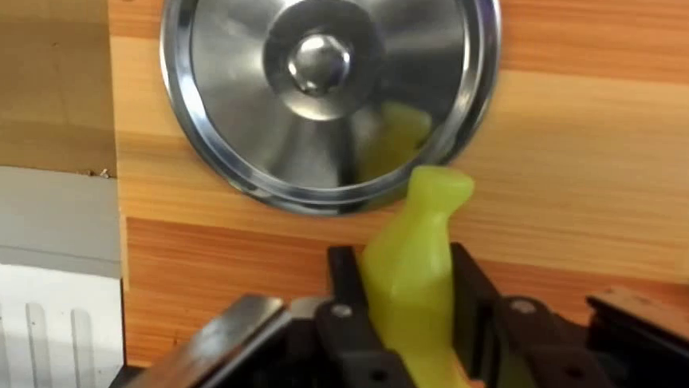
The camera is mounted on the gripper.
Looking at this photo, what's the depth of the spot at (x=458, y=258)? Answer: That's 6.3 in.
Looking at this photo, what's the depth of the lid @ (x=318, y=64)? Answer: That's 7.0 in.
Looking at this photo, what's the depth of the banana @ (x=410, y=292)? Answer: That's 6.0 in.
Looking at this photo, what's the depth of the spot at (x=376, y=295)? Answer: That's 6.1 in.
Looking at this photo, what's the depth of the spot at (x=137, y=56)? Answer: That's 7.2 in.
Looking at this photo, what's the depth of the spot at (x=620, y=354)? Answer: That's 5.0 in.
